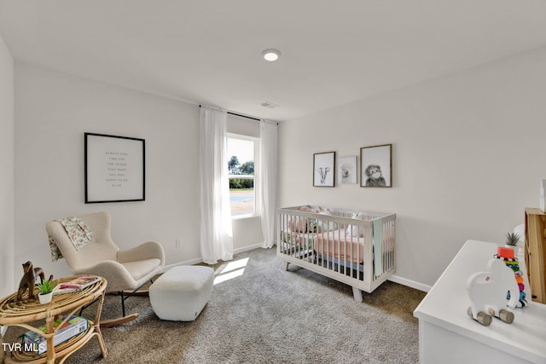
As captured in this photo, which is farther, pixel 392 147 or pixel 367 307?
pixel 392 147

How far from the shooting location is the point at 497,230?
2137mm

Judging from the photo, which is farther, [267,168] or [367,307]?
[267,168]

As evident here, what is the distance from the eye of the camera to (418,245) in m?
2.64

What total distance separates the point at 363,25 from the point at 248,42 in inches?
34.0

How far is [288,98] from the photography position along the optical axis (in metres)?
3.08

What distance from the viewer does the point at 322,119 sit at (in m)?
3.60

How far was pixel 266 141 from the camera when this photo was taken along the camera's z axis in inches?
163

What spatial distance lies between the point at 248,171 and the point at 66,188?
2449 millimetres

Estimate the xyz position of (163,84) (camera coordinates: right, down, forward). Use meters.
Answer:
(-1.27, -1.12, 2.68)

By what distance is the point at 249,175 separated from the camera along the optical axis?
13.7ft

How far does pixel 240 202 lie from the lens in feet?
13.4

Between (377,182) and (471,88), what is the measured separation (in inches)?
50.9

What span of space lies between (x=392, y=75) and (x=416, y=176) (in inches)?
44.9

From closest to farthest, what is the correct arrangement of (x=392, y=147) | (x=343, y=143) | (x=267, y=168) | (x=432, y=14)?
1. (x=432, y=14)
2. (x=392, y=147)
3. (x=343, y=143)
4. (x=267, y=168)

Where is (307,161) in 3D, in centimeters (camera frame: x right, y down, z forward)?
(57, -34, 386)

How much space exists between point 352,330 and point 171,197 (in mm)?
2608

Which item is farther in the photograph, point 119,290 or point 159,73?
point 159,73

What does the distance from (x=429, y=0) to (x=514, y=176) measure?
171cm

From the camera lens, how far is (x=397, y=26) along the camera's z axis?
1670 millimetres

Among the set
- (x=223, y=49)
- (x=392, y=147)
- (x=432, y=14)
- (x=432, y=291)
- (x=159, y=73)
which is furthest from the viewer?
(x=392, y=147)

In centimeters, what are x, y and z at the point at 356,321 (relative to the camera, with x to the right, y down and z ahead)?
(73, 123, 204)

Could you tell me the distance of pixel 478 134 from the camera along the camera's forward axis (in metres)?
2.23
